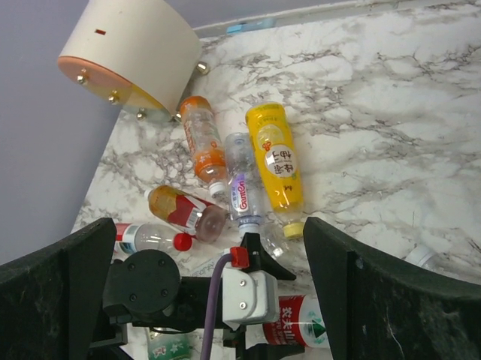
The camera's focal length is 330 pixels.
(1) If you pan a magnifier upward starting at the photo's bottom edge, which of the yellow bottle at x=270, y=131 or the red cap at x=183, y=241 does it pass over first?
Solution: the red cap
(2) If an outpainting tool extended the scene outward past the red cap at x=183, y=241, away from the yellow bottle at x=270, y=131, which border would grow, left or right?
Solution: left
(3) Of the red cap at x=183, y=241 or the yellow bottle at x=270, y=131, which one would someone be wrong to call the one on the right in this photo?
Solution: the red cap
